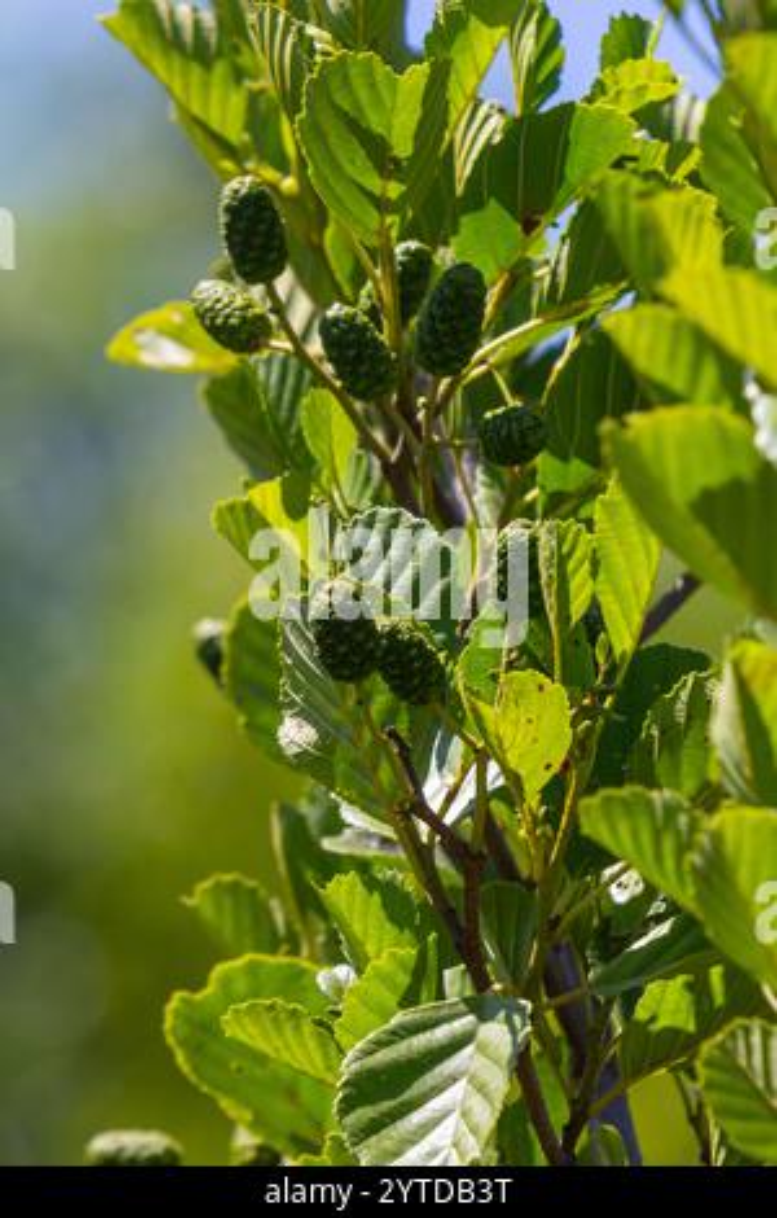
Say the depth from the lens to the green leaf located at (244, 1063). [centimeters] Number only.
59.8
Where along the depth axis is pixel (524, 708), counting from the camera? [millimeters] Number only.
504
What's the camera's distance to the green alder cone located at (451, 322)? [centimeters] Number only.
55.1
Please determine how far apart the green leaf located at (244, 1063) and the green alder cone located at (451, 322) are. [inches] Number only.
5.5
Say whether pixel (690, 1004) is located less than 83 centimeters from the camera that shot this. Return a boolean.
True
